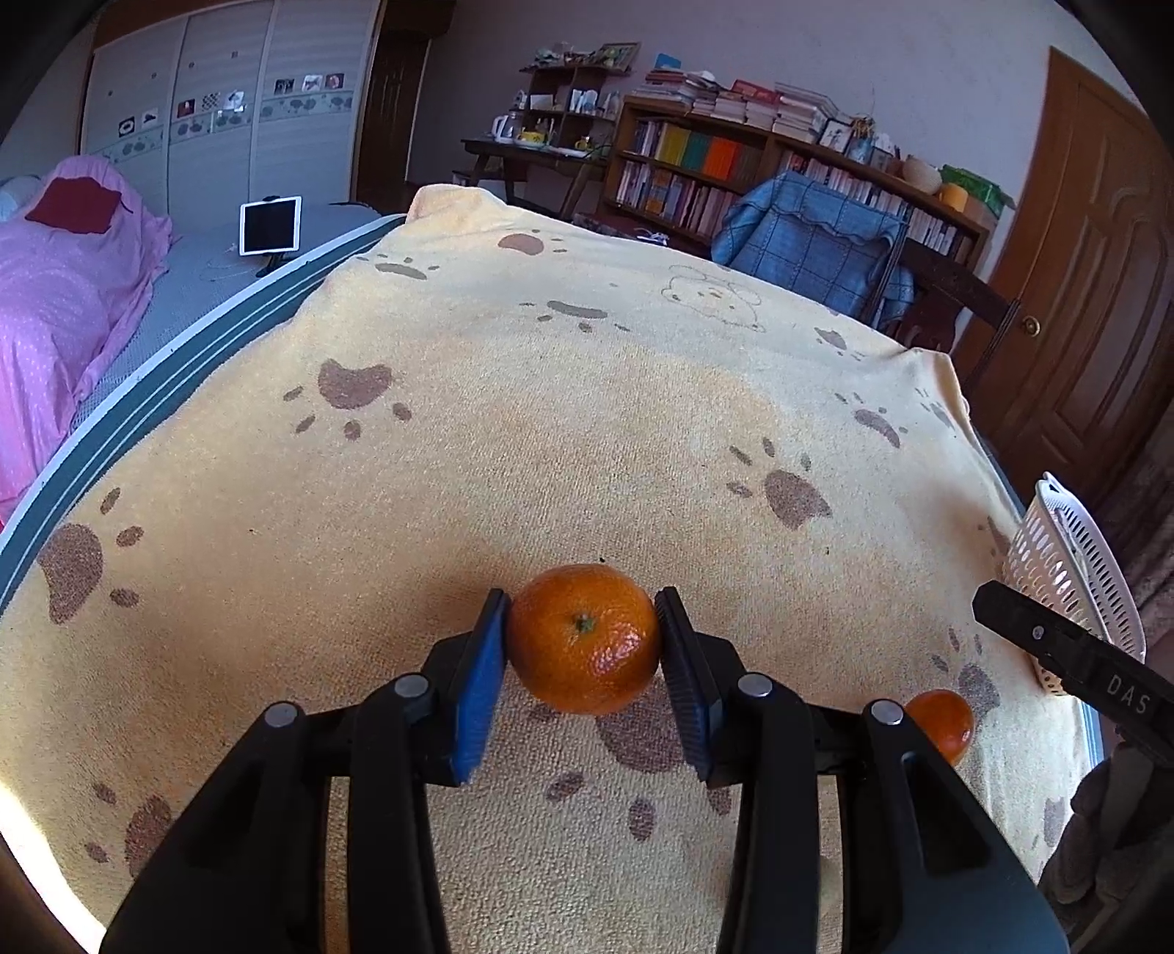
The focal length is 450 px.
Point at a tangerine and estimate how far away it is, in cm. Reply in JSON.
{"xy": [584, 650], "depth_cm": 9.7}
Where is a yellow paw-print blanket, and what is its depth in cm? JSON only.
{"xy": [588, 412], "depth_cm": 22.4}
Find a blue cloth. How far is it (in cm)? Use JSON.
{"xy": [808, 243], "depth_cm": 109.8}
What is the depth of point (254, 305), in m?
0.257
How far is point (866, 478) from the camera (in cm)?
24.9
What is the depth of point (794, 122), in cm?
104.6
